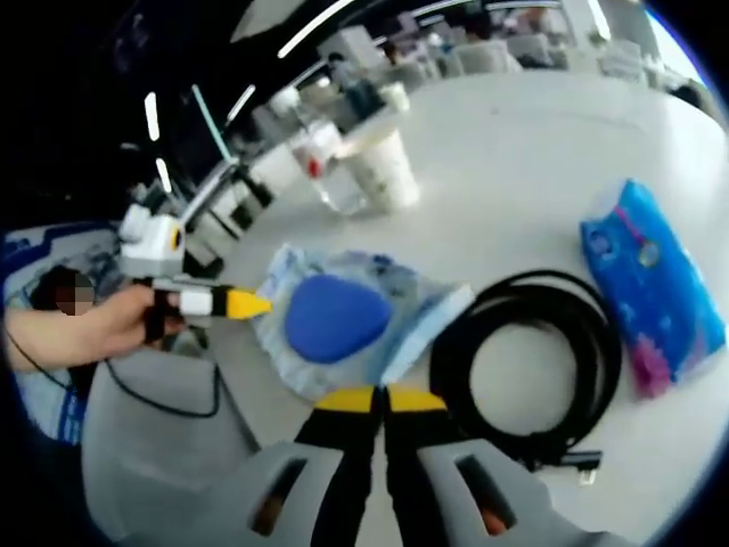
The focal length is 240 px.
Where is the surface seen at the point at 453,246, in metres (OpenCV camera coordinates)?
(0.064, -0.026, 0.189)

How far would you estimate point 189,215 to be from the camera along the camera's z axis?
386mm

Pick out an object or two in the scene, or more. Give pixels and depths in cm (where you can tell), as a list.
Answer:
- blue tissue pack [650,296]
- grey chair [149,433]
- coiled black cable [531,370]
- bag [299,374]: 17.0 cm

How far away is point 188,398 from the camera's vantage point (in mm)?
190

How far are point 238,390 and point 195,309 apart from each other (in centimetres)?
9.3

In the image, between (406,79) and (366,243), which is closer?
(366,243)

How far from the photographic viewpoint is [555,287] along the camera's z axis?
116 mm

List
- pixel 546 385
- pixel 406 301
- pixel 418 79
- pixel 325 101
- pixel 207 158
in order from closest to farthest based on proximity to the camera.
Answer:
1. pixel 546 385
2. pixel 406 301
3. pixel 207 158
4. pixel 418 79
5. pixel 325 101

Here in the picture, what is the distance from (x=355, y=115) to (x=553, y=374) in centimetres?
377.5

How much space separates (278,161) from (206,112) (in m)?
1.50

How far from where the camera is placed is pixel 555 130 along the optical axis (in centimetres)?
22.3

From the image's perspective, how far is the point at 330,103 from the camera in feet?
9.93

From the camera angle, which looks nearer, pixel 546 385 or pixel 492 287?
pixel 546 385

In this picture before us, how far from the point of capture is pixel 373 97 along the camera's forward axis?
8.730ft

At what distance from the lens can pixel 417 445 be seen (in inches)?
2.46

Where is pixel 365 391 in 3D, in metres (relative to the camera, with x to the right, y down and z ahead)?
(-0.005, 0.050, 0.100)

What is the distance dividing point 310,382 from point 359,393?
79 mm

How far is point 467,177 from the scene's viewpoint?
0.24 meters
